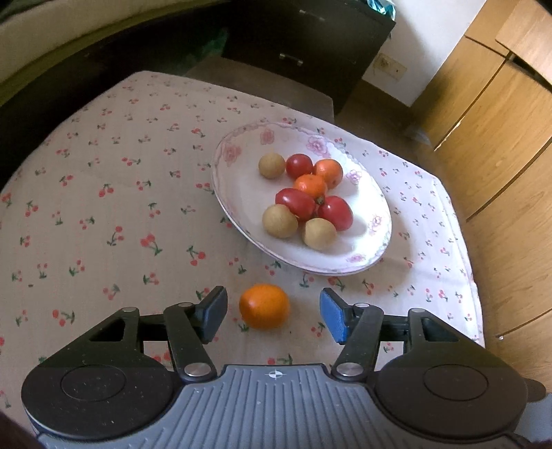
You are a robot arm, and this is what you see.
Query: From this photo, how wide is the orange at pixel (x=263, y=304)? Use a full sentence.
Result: The span of the orange at pixel (x=263, y=304) from edge to edge is 34 mm.
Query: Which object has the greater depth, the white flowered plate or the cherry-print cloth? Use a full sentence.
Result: Checking the white flowered plate against the cherry-print cloth, the farther from the camera turns out to be the white flowered plate.
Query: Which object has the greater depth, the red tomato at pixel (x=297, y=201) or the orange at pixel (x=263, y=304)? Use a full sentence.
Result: Measured from the camera, the farther of the red tomato at pixel (x=297, y=201) and the orange at pixel (x=263, y=304) is the red tomato.
